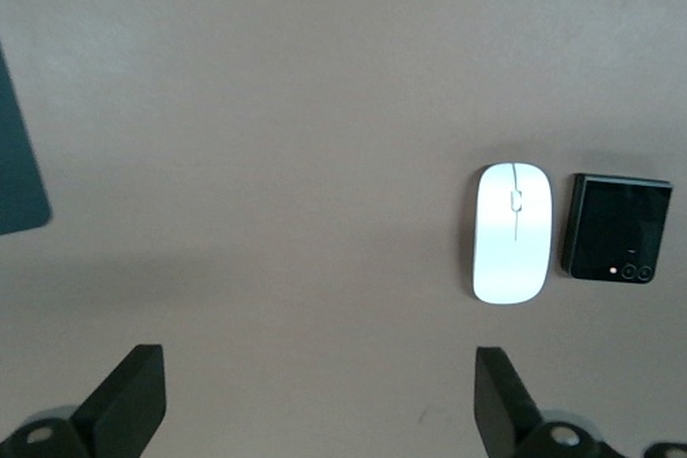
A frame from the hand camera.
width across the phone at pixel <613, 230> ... 7.9 centimetres.
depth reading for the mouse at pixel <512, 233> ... 40.1 centimetres.
